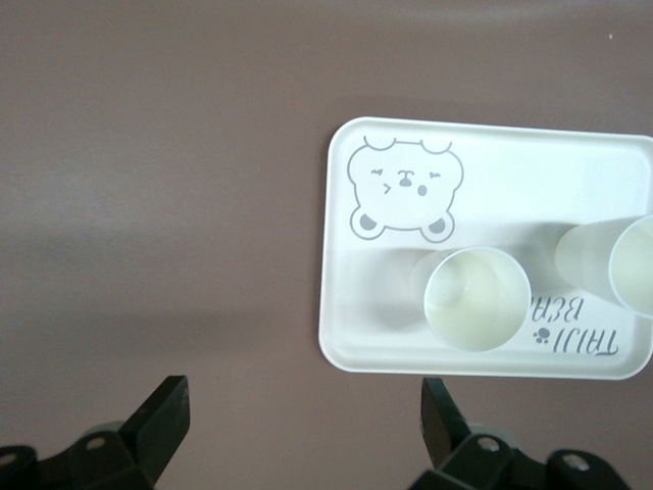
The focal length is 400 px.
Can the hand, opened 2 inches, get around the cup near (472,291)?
No
